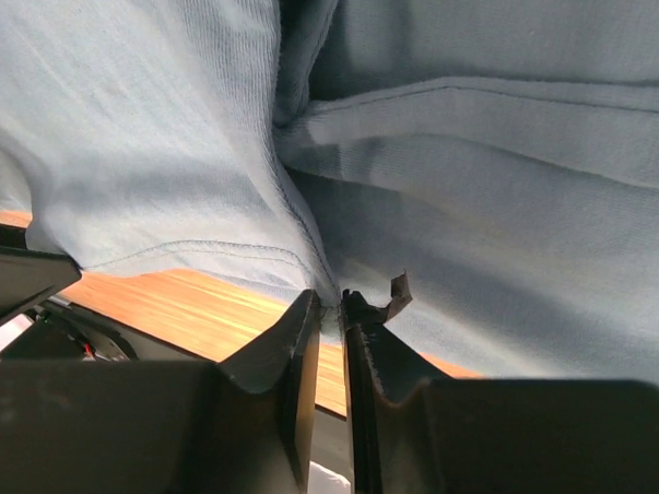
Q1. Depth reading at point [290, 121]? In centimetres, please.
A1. Close to 11.1 cm.

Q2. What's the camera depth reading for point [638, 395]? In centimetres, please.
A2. Roughly 3.3 cm.

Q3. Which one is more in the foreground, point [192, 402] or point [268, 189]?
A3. Point [192, 402], it seems.

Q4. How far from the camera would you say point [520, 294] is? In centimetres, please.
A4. I'd say 12.5 cm.

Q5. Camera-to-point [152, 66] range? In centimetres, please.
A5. Close to 13.3 cm.

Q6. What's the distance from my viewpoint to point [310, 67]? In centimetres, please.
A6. Maybe 10.0 cm.

